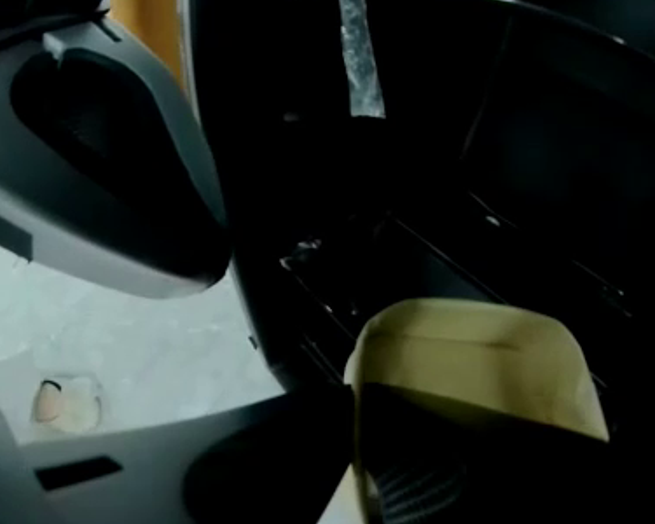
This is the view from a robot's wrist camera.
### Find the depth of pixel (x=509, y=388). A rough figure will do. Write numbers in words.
Fourteen centimetres

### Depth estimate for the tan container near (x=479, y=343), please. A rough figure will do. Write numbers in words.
Fourteen centimetres

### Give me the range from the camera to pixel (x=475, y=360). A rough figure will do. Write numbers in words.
Fourteen centimetres

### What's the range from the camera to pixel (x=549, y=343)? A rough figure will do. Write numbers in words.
Thirteen centimetres

